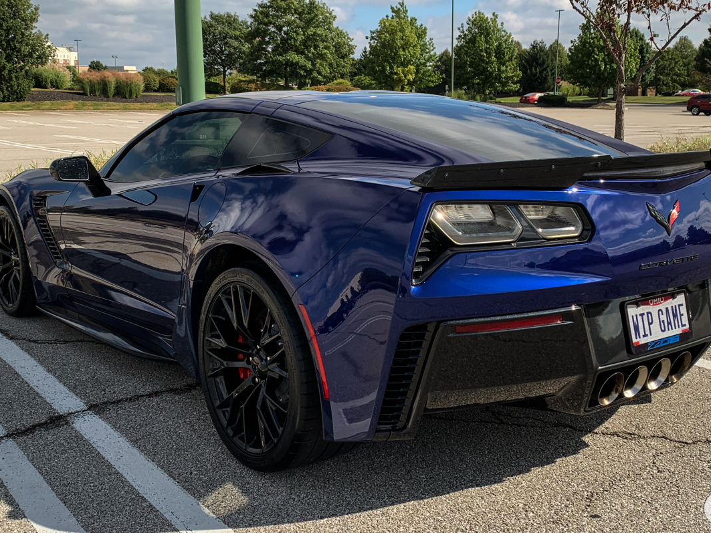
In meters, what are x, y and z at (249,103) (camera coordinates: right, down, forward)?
(-0.48, -0.74, 3.39)

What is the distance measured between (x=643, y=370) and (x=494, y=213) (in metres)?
0.83

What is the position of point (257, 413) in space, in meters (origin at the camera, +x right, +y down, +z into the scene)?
(-0.36, 0.55, 2.78)

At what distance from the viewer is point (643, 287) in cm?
243

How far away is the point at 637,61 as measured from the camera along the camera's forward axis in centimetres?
6369

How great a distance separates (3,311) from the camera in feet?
16.9

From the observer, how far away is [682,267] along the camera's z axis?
8.34 ft

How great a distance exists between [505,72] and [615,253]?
67.0 meters

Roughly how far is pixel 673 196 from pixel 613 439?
106 cm

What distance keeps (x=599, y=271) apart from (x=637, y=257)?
17 cm

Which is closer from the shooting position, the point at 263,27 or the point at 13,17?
the point at 13,17

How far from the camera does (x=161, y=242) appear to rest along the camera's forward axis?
331 cm

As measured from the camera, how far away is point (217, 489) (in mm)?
2708

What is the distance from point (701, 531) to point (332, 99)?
2.26 m

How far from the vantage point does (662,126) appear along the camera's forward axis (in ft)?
102

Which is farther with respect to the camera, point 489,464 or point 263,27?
point 263,27

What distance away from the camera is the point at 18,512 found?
2579 mm

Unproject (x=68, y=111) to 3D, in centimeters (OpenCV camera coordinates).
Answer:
(-1533, -830, 4022)

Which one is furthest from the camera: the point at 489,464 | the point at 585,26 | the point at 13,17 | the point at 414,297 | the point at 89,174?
the point at 585,26

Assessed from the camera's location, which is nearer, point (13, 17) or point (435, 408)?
point (435, 408)

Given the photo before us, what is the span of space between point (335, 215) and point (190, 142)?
1.45m

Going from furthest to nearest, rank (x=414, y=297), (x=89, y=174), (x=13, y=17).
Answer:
1. (x=13, y=17)
2. (x=89, y=174)
3. (x=414, y=297)

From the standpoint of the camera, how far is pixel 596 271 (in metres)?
2.32
